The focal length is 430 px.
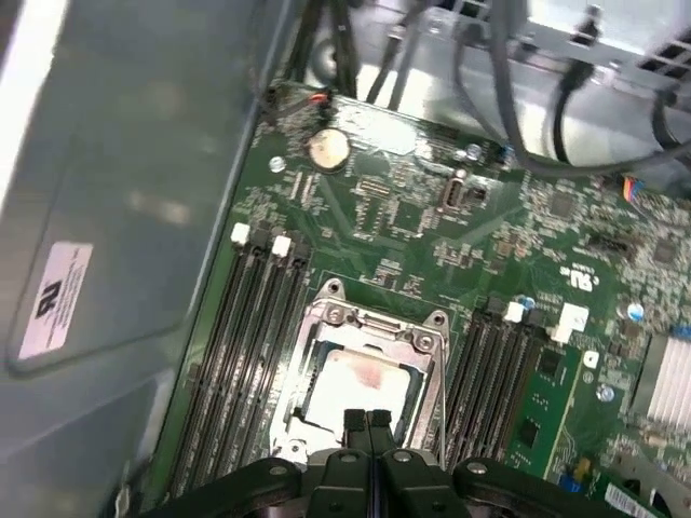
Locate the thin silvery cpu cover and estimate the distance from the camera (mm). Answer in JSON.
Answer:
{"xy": [373, 325], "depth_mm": 212}

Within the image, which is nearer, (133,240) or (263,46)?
(133,240)

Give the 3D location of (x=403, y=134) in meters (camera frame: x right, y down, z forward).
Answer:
(0.031, -0.067, 0.220)

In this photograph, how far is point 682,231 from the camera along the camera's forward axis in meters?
0.218

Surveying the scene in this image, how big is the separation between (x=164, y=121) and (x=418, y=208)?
0.129 metres

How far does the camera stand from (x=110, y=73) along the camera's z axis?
0.098 meters

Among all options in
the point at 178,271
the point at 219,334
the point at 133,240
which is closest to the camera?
the point at 133,240

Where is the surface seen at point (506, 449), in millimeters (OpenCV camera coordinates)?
(81, 91, 209)

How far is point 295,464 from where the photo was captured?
110mm

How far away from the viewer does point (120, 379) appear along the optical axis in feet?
0.527

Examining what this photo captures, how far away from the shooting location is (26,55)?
71mm

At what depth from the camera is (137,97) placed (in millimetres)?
113

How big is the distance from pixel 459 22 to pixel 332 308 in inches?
6.61

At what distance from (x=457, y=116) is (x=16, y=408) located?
22.5 cm

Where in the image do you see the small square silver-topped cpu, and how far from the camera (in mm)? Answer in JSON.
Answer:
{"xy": [356, 378], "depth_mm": 210}

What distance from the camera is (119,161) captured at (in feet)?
0.378

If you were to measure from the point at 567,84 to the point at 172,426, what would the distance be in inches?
10.80

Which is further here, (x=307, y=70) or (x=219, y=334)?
(x=307, y=70)

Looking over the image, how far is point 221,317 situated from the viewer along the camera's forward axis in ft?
0.701
